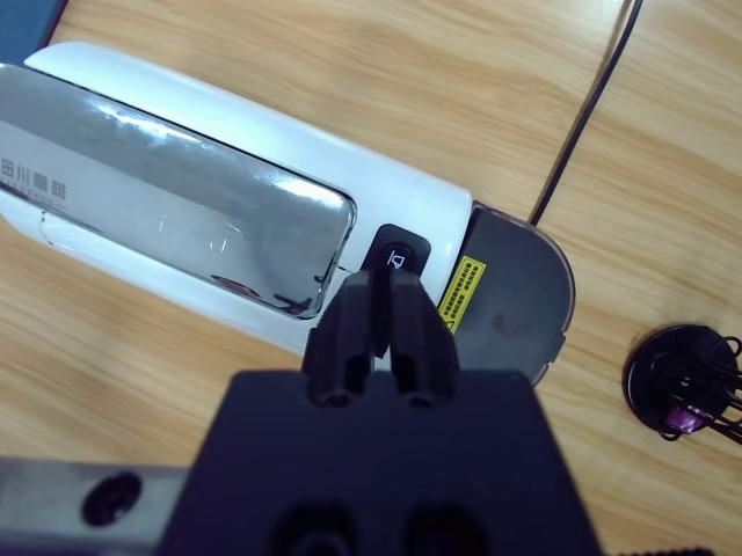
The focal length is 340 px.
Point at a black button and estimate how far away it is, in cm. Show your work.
Location: (398, 248)
Edge pixels: (372, 244), (423, 265)
Size in pixels = sqrt((423 - 372)**2 + (265 - 244)**2) = 55 px
True size ~ 2.0 cm
Depth = focal length * true size / size in pixels = 340 * 2.0 / 55 = 12.4 cm
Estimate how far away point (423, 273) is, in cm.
12.2
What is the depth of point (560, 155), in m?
0.321
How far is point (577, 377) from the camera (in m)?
0.343
